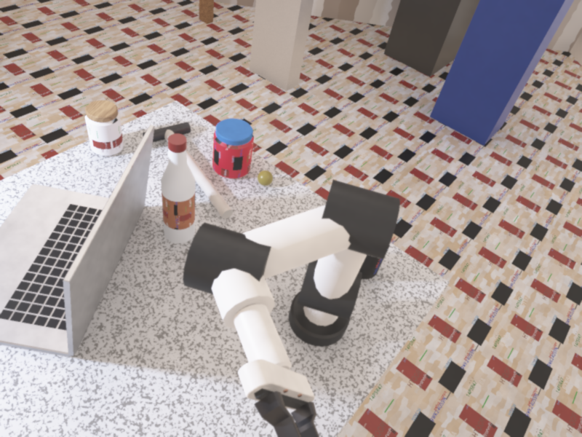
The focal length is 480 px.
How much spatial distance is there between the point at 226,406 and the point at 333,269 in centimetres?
27.4

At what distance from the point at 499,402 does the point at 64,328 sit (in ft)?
4.745

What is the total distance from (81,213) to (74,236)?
58 mm

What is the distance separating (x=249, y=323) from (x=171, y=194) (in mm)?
398

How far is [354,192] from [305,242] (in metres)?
0.088

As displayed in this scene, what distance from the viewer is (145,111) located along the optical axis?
2.421 meters

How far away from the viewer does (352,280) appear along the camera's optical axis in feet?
2.326

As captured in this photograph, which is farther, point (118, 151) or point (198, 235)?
point (118, 151)

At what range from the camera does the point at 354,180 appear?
2.300 metres

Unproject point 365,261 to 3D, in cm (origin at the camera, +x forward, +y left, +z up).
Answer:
(89.4, -14.0, -8.0)

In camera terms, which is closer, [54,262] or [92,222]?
[54,262]

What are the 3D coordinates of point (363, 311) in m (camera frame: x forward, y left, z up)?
(0.888, -0.135, -0.173)

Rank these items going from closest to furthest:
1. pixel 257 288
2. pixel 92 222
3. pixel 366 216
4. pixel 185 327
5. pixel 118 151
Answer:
pixel 257 288, pixel 366 216, pixel 185 327, pixel 92 222, pixel 118 151

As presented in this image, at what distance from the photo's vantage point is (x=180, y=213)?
0.871 meters

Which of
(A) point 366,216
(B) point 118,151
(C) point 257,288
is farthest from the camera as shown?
(B) point 118,151

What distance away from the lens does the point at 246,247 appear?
21.58 inches

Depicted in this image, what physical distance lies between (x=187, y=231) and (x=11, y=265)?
30.5cm

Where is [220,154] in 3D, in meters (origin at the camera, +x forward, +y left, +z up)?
(1.029, 0.152, 0.139)

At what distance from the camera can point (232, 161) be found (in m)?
1.035

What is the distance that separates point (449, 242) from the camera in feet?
6.936

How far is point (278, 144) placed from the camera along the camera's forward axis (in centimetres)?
240.4

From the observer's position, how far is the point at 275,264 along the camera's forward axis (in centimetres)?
56.2
